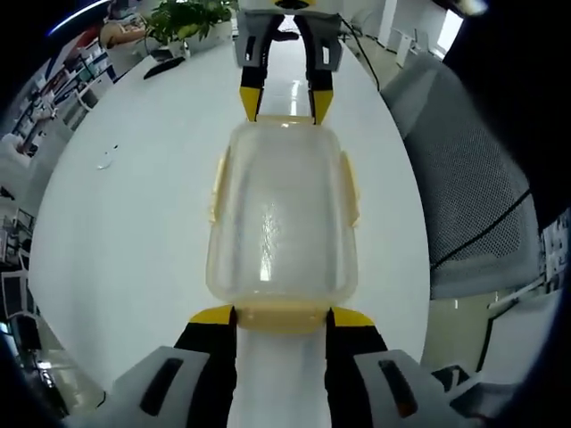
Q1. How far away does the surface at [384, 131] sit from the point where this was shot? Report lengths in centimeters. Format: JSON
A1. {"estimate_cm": 27.2}

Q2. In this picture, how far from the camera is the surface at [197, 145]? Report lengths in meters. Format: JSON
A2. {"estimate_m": 0.256}

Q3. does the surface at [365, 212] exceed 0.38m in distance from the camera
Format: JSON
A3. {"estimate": false}

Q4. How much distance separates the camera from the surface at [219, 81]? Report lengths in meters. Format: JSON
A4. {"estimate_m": 0.333}

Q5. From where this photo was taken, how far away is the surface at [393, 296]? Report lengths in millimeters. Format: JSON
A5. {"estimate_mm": 181}

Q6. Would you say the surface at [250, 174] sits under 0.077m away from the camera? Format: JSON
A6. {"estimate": false}

